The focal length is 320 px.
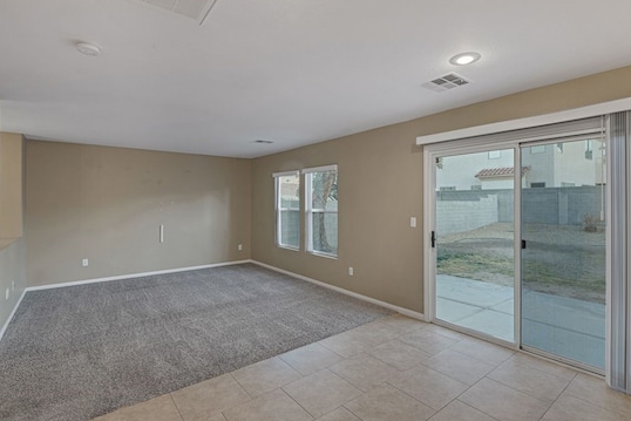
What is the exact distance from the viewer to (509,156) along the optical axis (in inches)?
121

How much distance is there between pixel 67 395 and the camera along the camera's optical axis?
2404 mm

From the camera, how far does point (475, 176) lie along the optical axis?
3.38 meters

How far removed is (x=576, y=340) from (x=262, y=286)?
4.08 m

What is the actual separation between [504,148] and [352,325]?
2503 mm

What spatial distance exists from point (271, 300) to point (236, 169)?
361 cm

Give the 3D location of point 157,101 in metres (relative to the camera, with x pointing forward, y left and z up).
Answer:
(3.25, 1.63, 1.13)

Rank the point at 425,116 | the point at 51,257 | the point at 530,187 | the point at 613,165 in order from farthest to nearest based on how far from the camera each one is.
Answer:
the point at 51,257
the point at 425,116
the point at 530,187
the point at 613,165

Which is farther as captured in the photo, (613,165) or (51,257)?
(51,257)

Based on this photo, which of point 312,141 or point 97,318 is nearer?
point 97,318

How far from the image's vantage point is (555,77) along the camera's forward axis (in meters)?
2.57

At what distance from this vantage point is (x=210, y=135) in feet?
15.9

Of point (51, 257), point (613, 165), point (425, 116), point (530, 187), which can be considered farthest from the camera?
point (51, 257)

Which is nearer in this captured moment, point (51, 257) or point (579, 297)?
point (579, 297)

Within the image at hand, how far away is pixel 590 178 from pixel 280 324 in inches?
131

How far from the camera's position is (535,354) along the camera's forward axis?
2.95 m

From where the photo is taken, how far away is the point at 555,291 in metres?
2.85

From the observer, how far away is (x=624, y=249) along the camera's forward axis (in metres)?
2.35

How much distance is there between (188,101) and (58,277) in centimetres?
423

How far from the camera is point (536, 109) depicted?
2803mm

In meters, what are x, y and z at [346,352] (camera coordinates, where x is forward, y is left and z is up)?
(3.04, -0.30, -1.34)

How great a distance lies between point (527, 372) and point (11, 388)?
410cm

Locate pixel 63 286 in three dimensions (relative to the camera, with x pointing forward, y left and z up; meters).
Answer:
(5.33, 4.13, -1.25)
